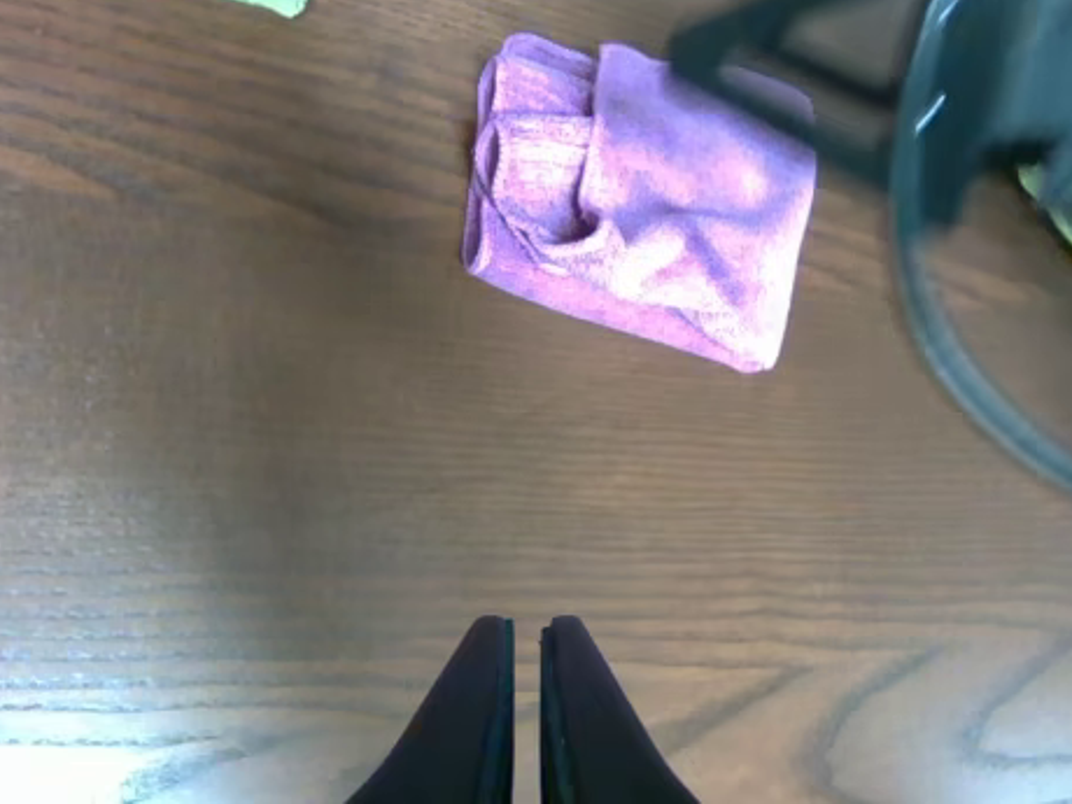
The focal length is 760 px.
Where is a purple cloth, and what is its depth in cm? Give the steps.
Position in the image: (642, 194)
Opposite edges: (476, 141), (797, 245)
Size in pixels = √((797 − 476)² + (245 − 141)²) = 337 px
Real size ≈ 14.2 cm
Distance = focal length × real size / size in pixels = 760 × 14.2 / 337 = 32.0 cm
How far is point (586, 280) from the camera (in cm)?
28.4
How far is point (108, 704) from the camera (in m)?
0.230
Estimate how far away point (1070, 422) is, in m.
0.440
